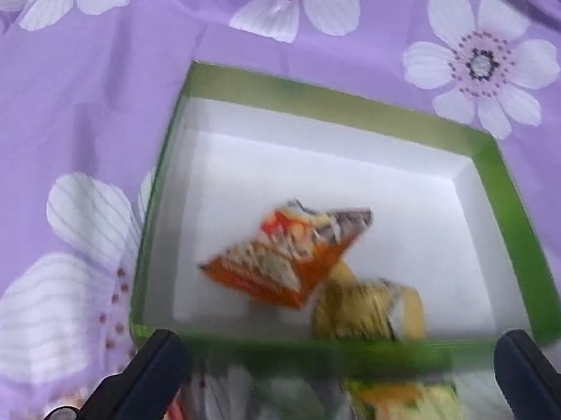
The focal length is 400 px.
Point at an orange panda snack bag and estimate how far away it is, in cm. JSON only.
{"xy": [277, 267], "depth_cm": 21.9}
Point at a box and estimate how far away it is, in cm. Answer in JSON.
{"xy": [252, 142], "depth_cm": 32.7}
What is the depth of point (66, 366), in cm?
17.6
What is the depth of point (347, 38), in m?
0.491
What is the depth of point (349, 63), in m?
0.484
